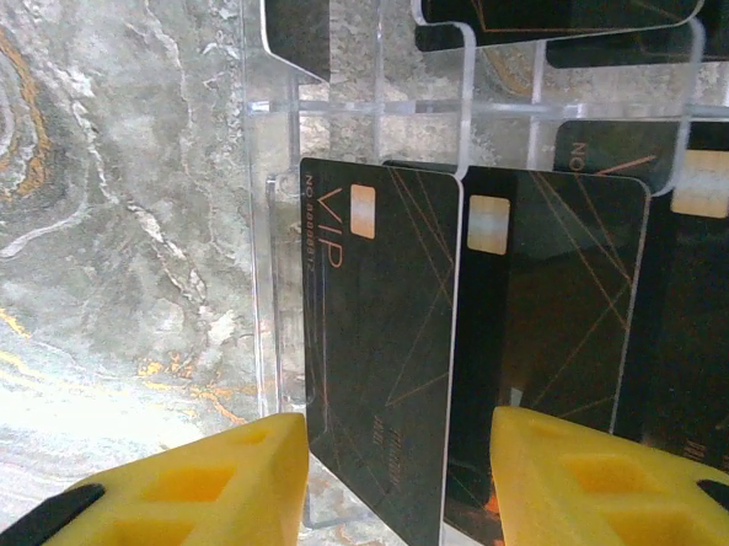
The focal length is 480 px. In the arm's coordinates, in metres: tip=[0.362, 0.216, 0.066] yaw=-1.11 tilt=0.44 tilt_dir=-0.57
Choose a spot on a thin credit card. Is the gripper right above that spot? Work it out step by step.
Thin credit card: pixel (285, 14)
Going straight down, the gripper lands at: (374, 397)
Gap right in the image ≈ -0.016 m
Gap up in the image ≈ 0.075 m
Image right, in the arm's axes = (cos(yaw), sin(yaw)) = (cos(-1.11), sin(-1.11)) = (0.445, -0.896)
Image up, in the arm's axes = (-sin(yaw), cos(yaw)) = (0.896, 0.445)
Move = gap right · image right + gap up · image up = -0.016 · (0.445, -0.896) + 0.075 · (0.896, 0.445) = (0.060, 0.048) m
New position = tip + move = (0.362, 0.216) + (0.060, 0.048) = (0.422, 0.264) m
Distance to move = √(0.060² + 0.048²) = 0.077 m
Lined up (within 0.02 m)? 0.077 ≥ 0.02, so no
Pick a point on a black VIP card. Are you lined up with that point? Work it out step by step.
Black VIP card: pixel (381, 225)
Going straight down, the gripper lands at: (374, 397)
Gap right in the image ≈ 0.003 m
Gap up in the image ≈ 0.038 m
Image right, in the arm's axes = (cos(yaw), sin(yaw)) = (cos(-1.11), sin(-1.11)) = (0.445, -0.896)
Image up, in the arm's axes = (-sin(yaw), cos(yaw)) = (0.896, 0.445)
Move = gap right · image right + gap up · image up = 0.003 · (0.445, -0.896) + 0.038 · (0.896, 0.445) = (0.035, 0.014) m
New position = tip + move = (0.362, 0.216) + (0.035, 0.014) = (0.397, 0.230) m
Distance to move = √(0.035² + 0.014²) = 0.038 m
Lined up (within 0.02 m)? 0.038 ≥ 0.02, so no
